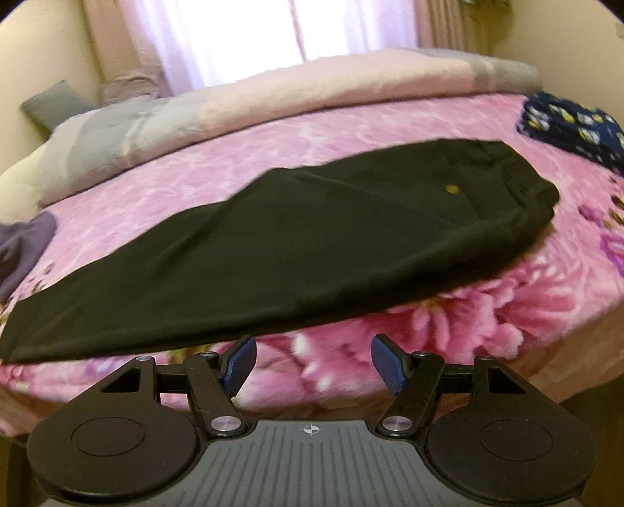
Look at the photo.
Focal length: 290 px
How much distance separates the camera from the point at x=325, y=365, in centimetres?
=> Roughly 21.9 centimetres.
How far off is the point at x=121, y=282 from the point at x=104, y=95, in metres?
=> approx 1.760 metres
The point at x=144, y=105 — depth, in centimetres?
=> Depth: 92.7 centimetres.
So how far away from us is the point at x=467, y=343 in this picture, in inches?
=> It's roughly 7.9 inches from the lens.
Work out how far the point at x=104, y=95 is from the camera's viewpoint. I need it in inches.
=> I'd estimate 49.1 inches.
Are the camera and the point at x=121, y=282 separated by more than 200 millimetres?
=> yep
